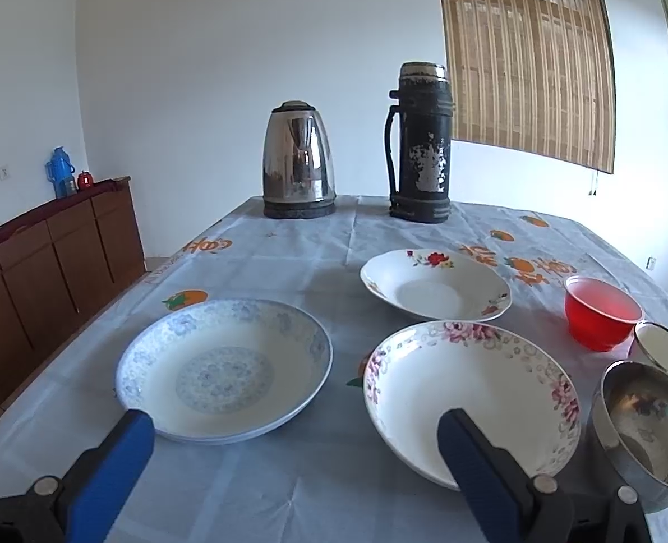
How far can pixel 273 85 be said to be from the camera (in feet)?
5.870

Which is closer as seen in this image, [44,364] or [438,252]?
[438,252]

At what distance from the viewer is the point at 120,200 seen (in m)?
2.069

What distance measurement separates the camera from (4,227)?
127.6 centimetres

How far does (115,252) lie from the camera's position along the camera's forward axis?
2.055 meters

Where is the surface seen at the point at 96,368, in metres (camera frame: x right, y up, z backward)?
(-0.234, -0.091, -0.270)

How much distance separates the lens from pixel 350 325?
13.72 inches

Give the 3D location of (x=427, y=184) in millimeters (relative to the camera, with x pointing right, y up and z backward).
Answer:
(188, 175, -655)

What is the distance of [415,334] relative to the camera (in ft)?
0.952

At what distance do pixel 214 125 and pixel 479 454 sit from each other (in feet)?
7.324

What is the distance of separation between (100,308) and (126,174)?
1008 mm

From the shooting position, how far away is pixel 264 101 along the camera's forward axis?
1.836 metres

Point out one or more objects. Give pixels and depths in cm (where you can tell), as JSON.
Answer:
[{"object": "blue-patterned plate", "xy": [223, 368], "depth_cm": 27.5}, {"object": "pink-flowered plate", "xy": [469, 396], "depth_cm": 25.4}, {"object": "red-flowered plate", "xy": [436, 283], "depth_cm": 43.5}, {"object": "red plastic bowl", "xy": [601, 312]}, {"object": "steel bowl", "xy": [651, 429]}, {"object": "steel kettle", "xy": [298, 160], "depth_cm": 67.2}]

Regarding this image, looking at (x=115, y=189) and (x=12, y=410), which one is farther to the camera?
(x=115, y=189)

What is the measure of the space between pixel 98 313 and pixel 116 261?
41.1 centimetres

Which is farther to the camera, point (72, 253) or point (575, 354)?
point (72, 253)

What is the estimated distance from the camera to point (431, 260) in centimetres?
45.1

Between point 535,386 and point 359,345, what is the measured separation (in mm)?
169
